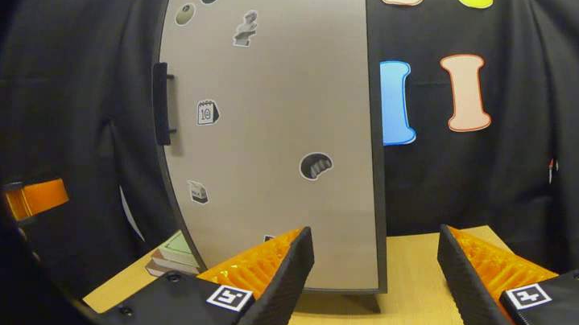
Does pixel (473,96) lie beyond 370 millimetres of the camera? Yes
Does pixel (317,302) lie beyond 900 millimetres of the camera? No
Does pixel (415,125) lie beyond 1000 millimetres of the camera? No
Does pixel (543,202) lie beyond 1300 millimetres of the camera? No
Does pixel (229,106) lie beyond 200 millimetres of the camera? Yes
Does pixel (377,52) lie beyond 200 millimetres of the camera? Yes
How far does pixel (560,251) lie from the point of view of this shot, in mm? 467
Distance between pixel (377,52) and pixel (473,96) please
In mm, please. 676
